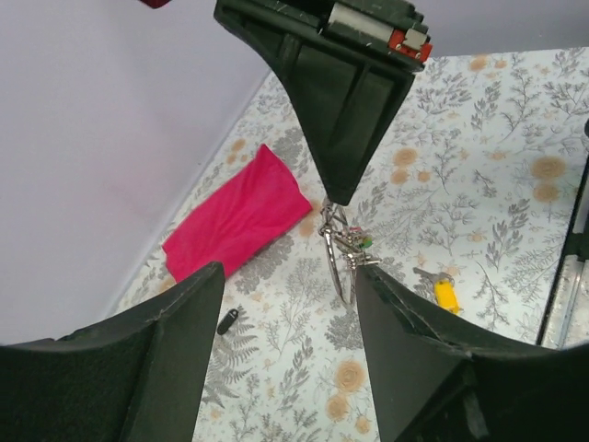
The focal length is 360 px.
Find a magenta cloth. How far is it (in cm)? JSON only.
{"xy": [260, 203], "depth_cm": 67.9}
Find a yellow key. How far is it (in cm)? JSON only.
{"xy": [444, 294], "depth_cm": 45.7}
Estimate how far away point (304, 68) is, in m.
0.181
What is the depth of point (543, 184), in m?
0.476
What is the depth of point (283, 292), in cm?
57.6
